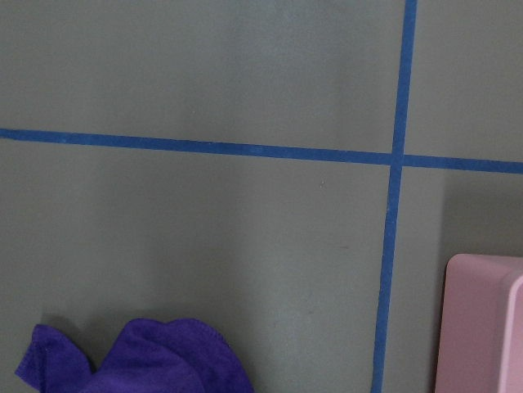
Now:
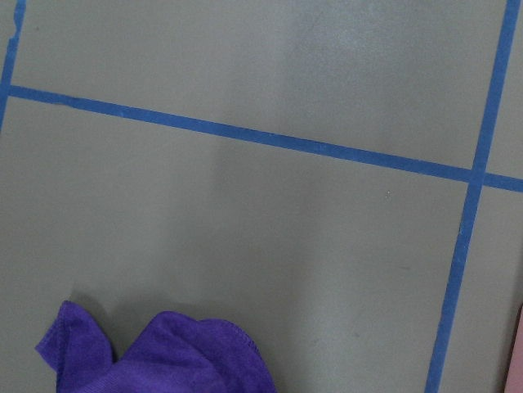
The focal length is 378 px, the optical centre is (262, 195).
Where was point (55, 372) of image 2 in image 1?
[38, 391]
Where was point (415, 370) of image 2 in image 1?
[364, 335]
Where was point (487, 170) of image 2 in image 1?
[405, 152]
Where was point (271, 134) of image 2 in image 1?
[210, 143]
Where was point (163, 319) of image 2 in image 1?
[133, 326]
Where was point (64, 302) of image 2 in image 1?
[36, 326]
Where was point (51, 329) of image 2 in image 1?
[28, 353]
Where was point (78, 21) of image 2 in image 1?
[6, 53]
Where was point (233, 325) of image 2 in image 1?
[199, 322]
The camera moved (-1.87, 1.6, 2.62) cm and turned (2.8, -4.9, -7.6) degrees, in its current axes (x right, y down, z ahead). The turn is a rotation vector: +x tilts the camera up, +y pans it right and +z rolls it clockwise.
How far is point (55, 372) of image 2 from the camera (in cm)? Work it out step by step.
In image 1: (38, 391)
Lens distortion: small
Without the rotation = (38, 391) rotated by (-2.8, 4.9, 7.6) degrees = (51, 376)
Shift in x = 51 − 55 = -4 px, too small to triangulate
Estimated depth ≈ 31.9 cm
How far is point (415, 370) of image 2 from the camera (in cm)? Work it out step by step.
In image 1: (364, 335)
Lens distortion: small
Without the rotation = (364, 335) rotated by (-2.8, 4.9, 7.6) degrees = (380, 375)
Shift in x = 380 − 415 = -35 px
Pixels from centre = 380 − 262 = 118 px
Depth = (focal length × move right − pixels from centre × move ahead) / shift = (378 × (-1.87) − 118 × 2.62) / (-35) = (-706.86 − 309.16) / (-35) = -1016.02 / (-35) = 29.0 cm
